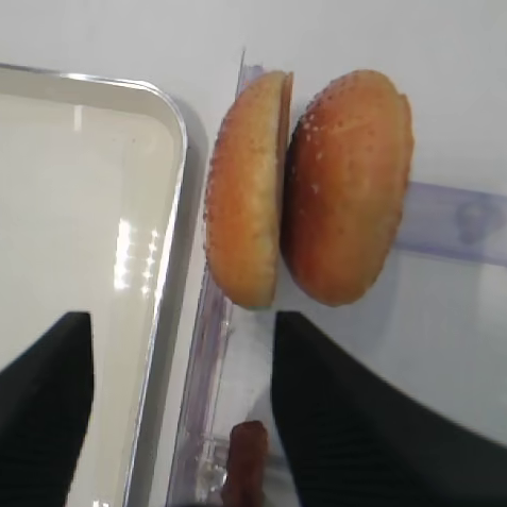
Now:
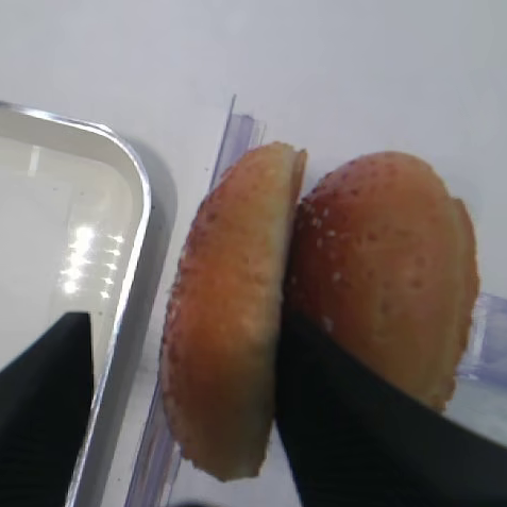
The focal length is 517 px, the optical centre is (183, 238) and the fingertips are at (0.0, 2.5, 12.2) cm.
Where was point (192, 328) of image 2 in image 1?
[222, 192]
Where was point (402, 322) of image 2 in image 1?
[361, 175]
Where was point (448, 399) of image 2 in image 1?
[398, 224]
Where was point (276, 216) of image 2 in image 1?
[271, 110]
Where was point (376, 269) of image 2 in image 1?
[343, 143]
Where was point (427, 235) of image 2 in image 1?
[376, 116]
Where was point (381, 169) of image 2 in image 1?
[348, 80]
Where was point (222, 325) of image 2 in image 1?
[240, 184]
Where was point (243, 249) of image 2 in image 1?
[250, 134]
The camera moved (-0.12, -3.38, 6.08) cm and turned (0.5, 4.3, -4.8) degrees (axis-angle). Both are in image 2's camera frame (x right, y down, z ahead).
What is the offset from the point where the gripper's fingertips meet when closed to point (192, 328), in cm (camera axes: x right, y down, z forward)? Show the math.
Same point in image 1: (222, 192)
Lens distortion: small
Without the rotation = (222, 192) rotated by (-0.5, -4.3, 4.8) degrees = (187, 198)
Shift in y = 198 − 328 = -130 px
Pixels from centre = 198 − 238 = -40 px
Depth = (focal length × move down − pixels from centre × move ahead) ÷ shift = (517 × (-3.38) − (-40) × 6.08) ÷ (-130) = (-1747.46 − (-243.2)) ÷ (-130) = -1504.26 ÷ (-130) = 11.6 cm
Right of the camera = (x − centre x) × depth ÷ focal length = (192 − 183) × 11.6 ÷ 517 = 0.2 cm
Down from the camera = (y − centre y) × depth ÷ focal length = (328 − 238) × 11.6 ÷ 517 = 2.0 cm
From the fingertips = (right, down, depth) − fingertips = (0.2, 2.0, 11.6) − (0.0, 2.5, 12.2) = (0.2, -0.5, -0.6) cm
Between the fingers? yes
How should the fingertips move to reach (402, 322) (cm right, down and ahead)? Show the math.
Same point in image 1: (361, 175)
Lens distortion: small
Without the rotation = (361, 175) rotated by (-0.5, -4.3, 4.8) degrees = (323, 194)
Shift in y = 194 − 322 = -128 px
Pixels from centre = 194 − 238 = -44 px
Depth = (focal length × move down − pixels from centre × move ahead) ÷ shift = (517 × (-3.38) − (-44) × 6.08) ÷ (-128) = (-1747.46 − (-267.52)) ÷ (-128) = -1479.94 ÷ (-128) = 11.6 cm
Right of the camera = (x − centre x) × depth ÷ focal length = (402 − 183) × 11.6 ÷ 517 = 4.9 cm
Down from the camera = (y − centre y) × depth ÷ focal length = (322 − 238) × 11.6 ÷ 517 = 1.9 cm
From the fingertips = (right, down, depth) − fingertips = (4.9, 1.9, 11.6) − (0.0, 2.5, 12.2) = (4.9, -0.6, -0.6) cm
Between the fingers? maybe
